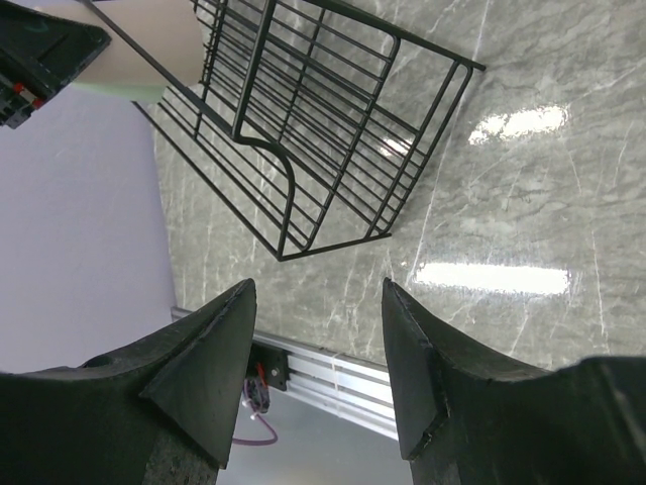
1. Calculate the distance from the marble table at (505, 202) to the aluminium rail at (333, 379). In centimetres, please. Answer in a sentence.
The real-world distance between the marble table at (505, 202) and the aluminium rail at (333, 379) is approximately 34.4 cm.
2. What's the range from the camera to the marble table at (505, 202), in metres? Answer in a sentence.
Seen from the camera, the marble table at (505, 202) lies at a depth of 0.368 m.
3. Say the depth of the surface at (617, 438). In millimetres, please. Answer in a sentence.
The camera sees the surface at (617, 438) at a depth of 30 mm.
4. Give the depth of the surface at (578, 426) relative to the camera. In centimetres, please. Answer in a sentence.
Looking through the camera, the surface at (578, 426) is about 3.4 cm away.
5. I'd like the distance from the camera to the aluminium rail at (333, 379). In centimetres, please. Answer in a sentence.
From the viewpoint of this photo, the aluminium rail at (333, 379) is 56.5 cm away.
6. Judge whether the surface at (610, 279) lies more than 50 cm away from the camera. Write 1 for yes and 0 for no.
0
